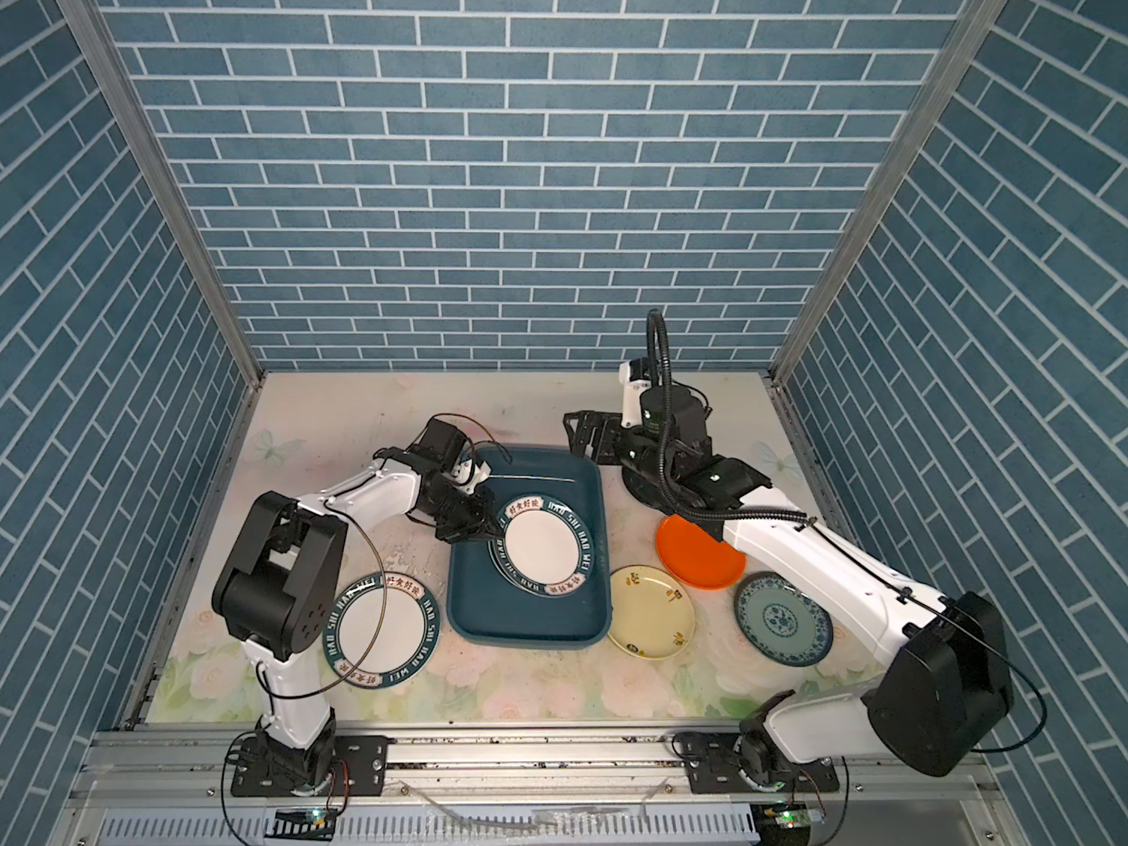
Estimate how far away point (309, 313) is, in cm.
116.8
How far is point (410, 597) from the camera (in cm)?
90.6
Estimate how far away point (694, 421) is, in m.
0.606
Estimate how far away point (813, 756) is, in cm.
60.2
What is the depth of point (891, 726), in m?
0.454
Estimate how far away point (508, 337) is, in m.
1.219
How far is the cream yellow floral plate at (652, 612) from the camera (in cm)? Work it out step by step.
Real size ≈ 15.5 cm
Edge pixels: (652, 564), (652, 660)
Size in the image = 660 - 564 = 96 px
Focal length ≈ 550 px
Depth = focal length × real size / size in the image = 550 × 15.5 / 96 = 88.8 cm
